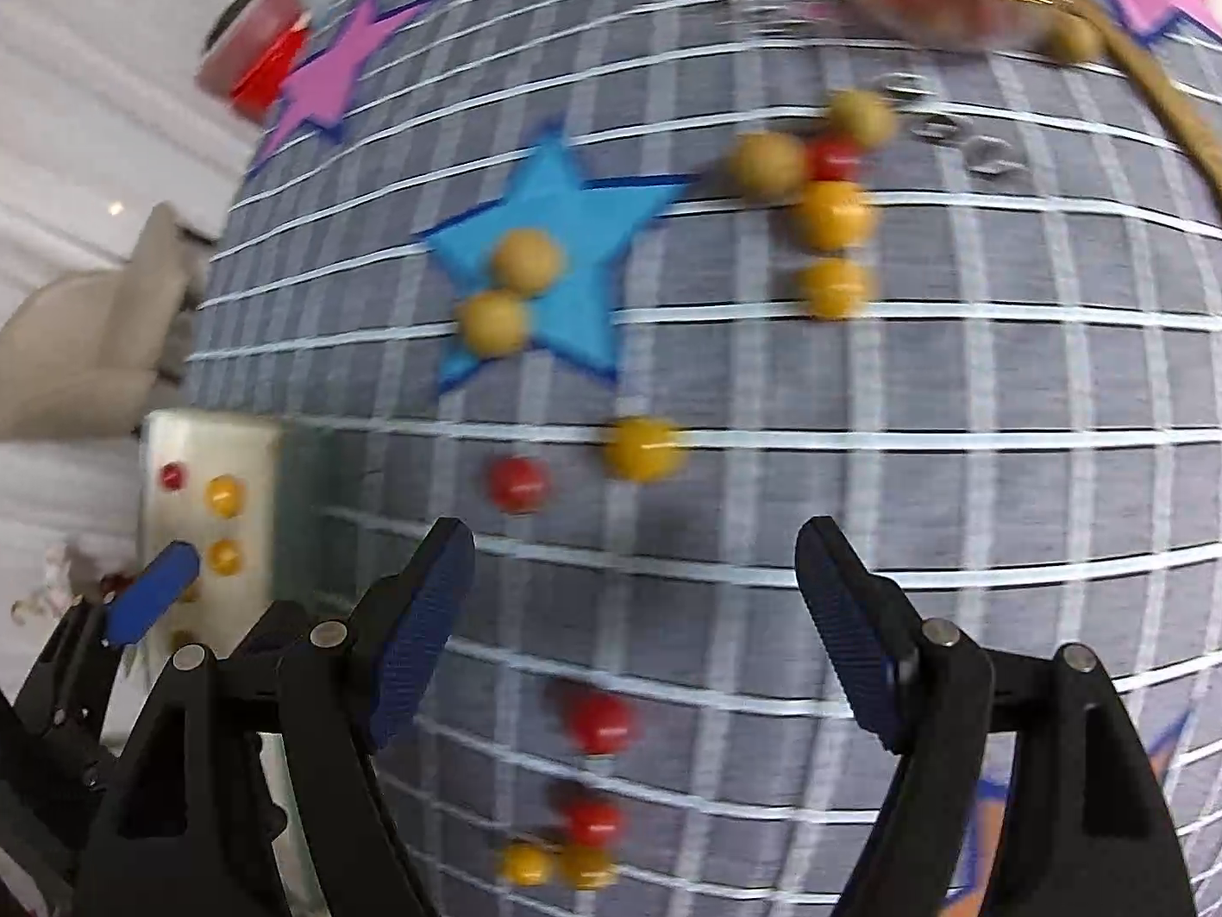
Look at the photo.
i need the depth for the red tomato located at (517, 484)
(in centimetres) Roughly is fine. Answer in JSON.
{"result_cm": 17}
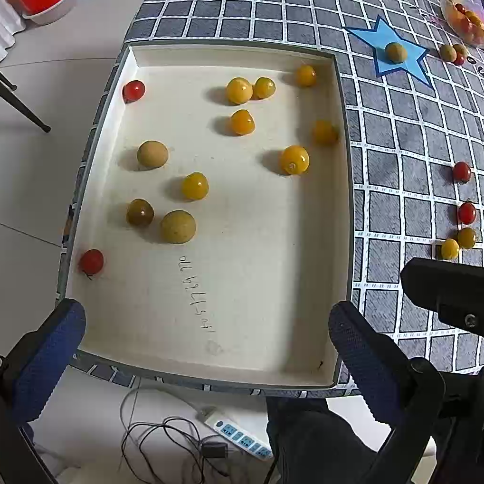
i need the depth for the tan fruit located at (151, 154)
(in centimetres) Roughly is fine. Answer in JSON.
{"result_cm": 23}
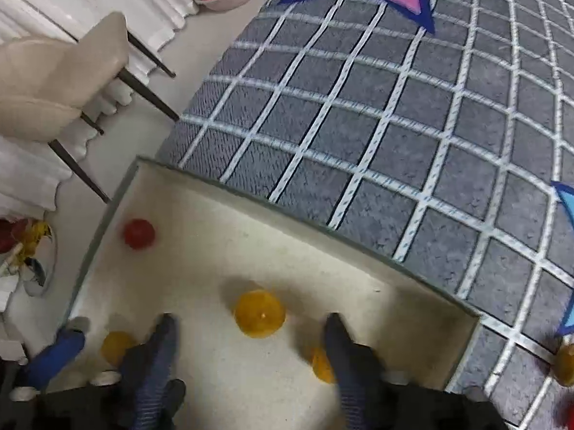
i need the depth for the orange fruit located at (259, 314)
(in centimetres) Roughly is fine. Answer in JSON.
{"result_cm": 14}
